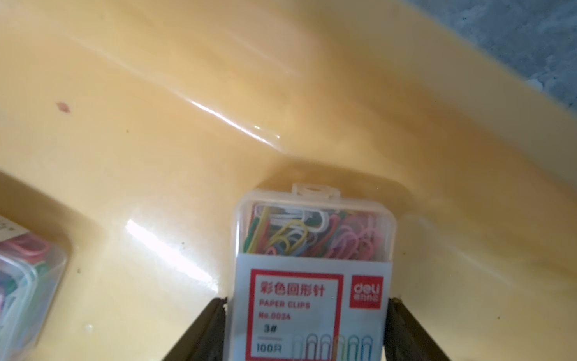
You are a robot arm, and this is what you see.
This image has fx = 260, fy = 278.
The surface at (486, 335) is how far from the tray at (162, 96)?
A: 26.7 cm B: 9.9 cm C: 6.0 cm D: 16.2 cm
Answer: D
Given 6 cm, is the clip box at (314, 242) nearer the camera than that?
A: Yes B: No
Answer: B
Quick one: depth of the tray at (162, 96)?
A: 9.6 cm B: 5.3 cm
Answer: A
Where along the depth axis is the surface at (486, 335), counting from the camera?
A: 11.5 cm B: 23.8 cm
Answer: A
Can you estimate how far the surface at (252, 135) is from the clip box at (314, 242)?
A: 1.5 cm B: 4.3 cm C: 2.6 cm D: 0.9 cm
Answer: B
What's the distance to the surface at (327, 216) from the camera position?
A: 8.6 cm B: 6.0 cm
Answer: A
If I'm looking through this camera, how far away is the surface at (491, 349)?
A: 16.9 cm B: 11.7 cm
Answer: B
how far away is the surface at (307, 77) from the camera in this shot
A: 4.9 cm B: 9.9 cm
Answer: B
